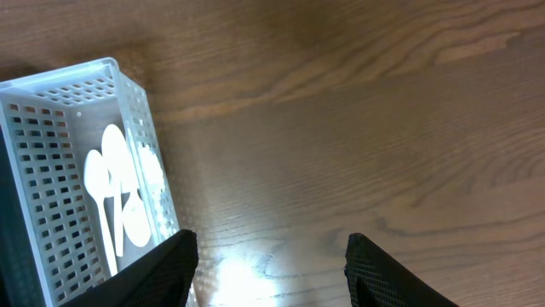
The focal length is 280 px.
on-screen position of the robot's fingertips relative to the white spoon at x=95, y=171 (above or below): Below.
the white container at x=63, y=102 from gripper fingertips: 35.9 cm.
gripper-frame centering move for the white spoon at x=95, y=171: Left: 22.3 cm, down: 9.6 cm.
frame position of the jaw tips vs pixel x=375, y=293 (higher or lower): Higher.
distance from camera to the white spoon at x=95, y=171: 34.8 cm.
